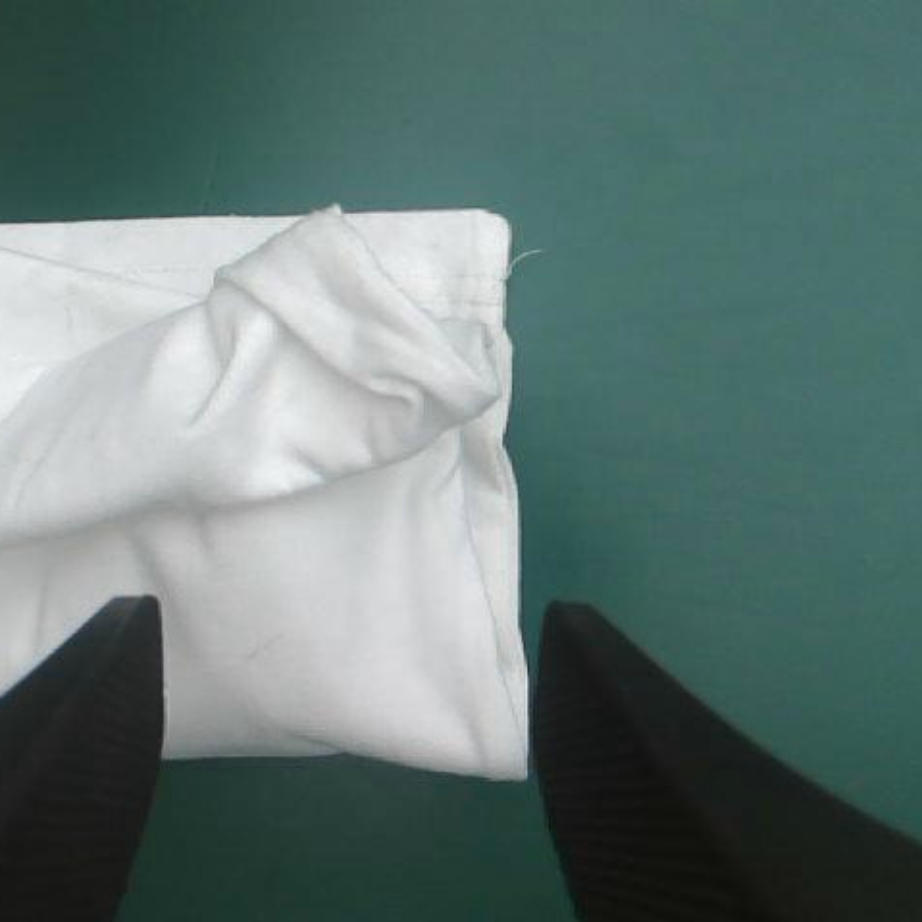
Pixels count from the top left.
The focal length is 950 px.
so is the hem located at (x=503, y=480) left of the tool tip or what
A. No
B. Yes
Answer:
A. No
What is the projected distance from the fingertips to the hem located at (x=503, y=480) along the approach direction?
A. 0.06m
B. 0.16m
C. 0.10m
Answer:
C. 0.10m
